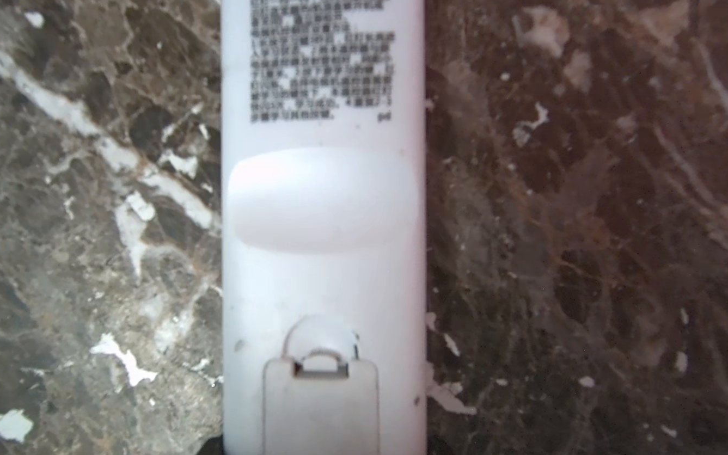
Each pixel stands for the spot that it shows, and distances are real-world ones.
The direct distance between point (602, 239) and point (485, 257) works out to 3.5 cm.
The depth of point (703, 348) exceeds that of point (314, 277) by 4.2 cm.
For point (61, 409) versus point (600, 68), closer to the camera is point (61, 409).
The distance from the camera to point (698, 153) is 12.2 cm.
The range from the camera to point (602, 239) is 11.8 cm.
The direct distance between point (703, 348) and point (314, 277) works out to 12.2 cm.
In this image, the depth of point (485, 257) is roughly 11.3 cm.
